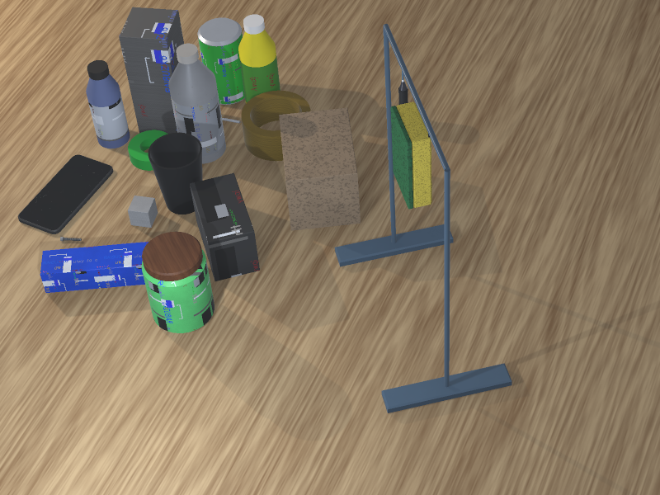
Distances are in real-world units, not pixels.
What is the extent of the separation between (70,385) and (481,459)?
53.1cm

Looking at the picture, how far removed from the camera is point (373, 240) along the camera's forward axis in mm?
1910

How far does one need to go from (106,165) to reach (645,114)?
2.624 ft

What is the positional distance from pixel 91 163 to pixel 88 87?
11.5 cm

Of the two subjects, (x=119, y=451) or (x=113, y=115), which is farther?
(x=113, y=115)

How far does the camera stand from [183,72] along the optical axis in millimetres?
1950

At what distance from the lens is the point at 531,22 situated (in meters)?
2.23

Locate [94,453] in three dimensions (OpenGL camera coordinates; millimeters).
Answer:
(-288, -252, -1709)

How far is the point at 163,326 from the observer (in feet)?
5.99

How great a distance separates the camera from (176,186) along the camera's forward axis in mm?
1932

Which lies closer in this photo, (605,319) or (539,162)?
(605,319)

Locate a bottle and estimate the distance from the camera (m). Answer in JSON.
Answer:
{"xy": [106, 106], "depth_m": 2.028}

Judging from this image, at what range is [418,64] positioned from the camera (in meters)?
2.18

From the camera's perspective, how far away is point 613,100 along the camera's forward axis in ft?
6.87

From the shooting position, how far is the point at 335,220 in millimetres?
1941

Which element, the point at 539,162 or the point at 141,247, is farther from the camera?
the point at 539,162

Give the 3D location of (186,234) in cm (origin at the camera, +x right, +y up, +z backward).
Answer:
(-18.5, 1.6, -179.2)

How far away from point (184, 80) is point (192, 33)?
334 millimetres
